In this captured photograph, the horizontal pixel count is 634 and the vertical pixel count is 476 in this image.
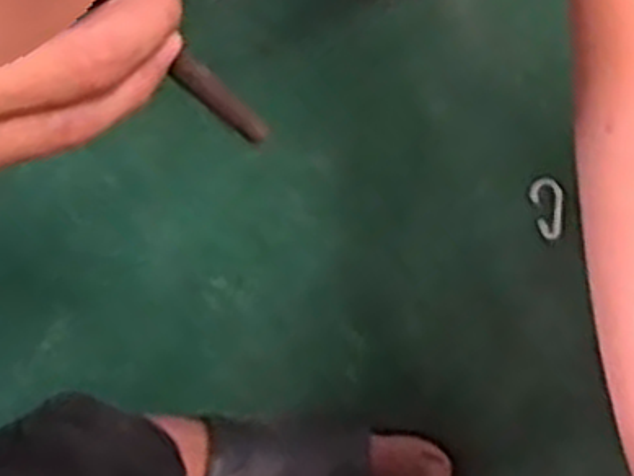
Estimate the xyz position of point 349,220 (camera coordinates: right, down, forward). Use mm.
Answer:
(21, -11, 705)

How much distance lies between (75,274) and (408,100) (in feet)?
0.75

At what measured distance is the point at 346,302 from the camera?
2.270 ft

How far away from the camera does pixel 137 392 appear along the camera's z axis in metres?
0.70

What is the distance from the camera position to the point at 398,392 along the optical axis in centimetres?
66.7

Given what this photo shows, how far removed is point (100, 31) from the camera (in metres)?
0.28

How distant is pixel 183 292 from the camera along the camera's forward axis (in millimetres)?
722

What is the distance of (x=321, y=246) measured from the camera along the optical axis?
705mm

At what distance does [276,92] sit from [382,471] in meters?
0.25

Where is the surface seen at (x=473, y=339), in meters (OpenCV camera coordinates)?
(0.093, 0.061, 0.673)

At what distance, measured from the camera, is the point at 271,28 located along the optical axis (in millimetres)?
740

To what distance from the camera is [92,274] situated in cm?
74.7

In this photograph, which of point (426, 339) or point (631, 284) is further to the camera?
point (426, 339)

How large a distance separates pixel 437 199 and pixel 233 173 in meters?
0.13

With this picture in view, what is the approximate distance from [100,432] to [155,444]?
35mm

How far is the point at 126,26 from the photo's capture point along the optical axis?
0.28 metres

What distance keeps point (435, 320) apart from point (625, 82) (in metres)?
0.40

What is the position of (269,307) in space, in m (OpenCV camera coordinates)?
(-0.025, 0.041, 0.703)
